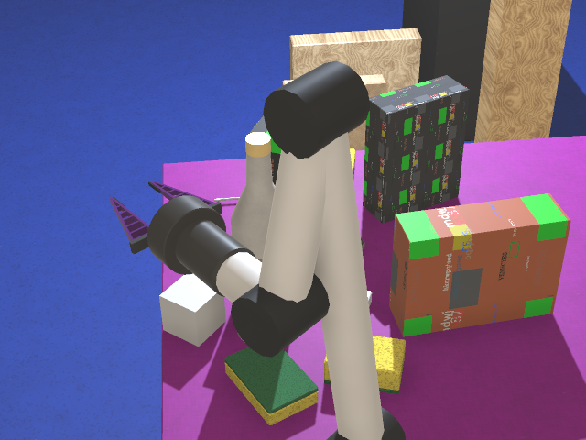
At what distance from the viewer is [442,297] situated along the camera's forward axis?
1251mm

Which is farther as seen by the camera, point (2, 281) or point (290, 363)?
point (2, 281)

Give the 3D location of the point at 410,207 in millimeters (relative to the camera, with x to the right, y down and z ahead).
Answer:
(187, -20, 1503)

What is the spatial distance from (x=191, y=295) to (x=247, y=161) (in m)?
0.23

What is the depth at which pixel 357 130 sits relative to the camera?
299.5 centimetres

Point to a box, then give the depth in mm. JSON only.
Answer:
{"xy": [476, 263], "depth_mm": 1229}

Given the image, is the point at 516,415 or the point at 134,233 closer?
the point at 134,233

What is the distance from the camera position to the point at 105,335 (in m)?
2.62

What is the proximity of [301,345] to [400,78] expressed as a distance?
7.721 ft

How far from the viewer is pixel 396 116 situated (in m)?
1.39

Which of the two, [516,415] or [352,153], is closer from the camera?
[516,415]

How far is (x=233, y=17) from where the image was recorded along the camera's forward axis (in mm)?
4344

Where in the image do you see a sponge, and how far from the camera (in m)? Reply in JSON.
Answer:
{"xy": [271, 383], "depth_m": 1.174}

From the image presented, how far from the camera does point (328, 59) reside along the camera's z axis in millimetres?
3409

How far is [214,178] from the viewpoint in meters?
1.60

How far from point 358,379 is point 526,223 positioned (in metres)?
0.43

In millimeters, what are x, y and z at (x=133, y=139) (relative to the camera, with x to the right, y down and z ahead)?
(-585, -293, 3468)

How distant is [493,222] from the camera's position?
48.00 inches

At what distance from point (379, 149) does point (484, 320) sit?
307 millimetres
